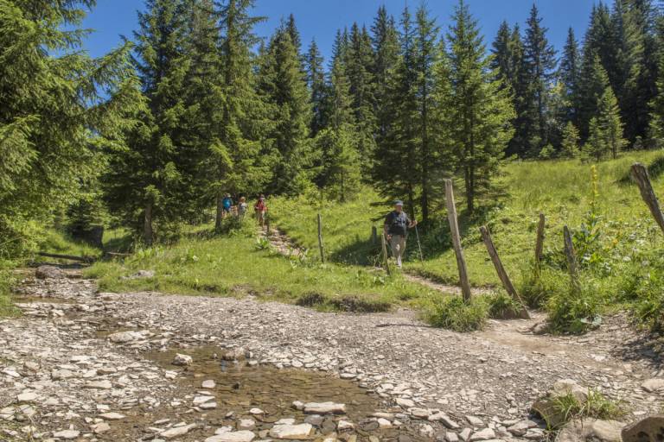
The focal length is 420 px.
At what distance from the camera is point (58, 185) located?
11.1 m

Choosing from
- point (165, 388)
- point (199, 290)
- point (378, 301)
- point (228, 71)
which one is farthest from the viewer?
point (228, 71)

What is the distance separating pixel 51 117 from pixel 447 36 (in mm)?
16914

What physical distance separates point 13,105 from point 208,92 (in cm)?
1471

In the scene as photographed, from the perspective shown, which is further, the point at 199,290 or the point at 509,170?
the point at 509,170

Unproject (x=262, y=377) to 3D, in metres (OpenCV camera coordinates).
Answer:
(-1.10, 2.48, 6.70)

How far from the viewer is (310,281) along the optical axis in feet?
44.3

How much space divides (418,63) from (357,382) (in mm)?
17961

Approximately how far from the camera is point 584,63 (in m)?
62.1

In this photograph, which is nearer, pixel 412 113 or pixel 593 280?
pixel 593 280

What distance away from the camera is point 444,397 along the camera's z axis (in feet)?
18.6

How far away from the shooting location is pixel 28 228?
554 inches

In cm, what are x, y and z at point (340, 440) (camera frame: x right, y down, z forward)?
(9, 244, 470)

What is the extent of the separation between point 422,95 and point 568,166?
11.8 meters

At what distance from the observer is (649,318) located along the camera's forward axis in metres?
7.02

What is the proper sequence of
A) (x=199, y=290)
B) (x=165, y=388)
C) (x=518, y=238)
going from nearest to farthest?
(x=165, y=388)
(x=199, y=290)
(x=518, y=238)

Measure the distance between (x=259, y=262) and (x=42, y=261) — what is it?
13.6 metres

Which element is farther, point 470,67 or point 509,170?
point 509,170

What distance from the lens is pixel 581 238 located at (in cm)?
1034

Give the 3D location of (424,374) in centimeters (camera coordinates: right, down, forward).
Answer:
(141, 234, 648)

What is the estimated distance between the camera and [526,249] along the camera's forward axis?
50.6 ft

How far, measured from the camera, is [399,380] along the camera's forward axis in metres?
6.32

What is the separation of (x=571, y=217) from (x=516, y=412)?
1460 centimetres
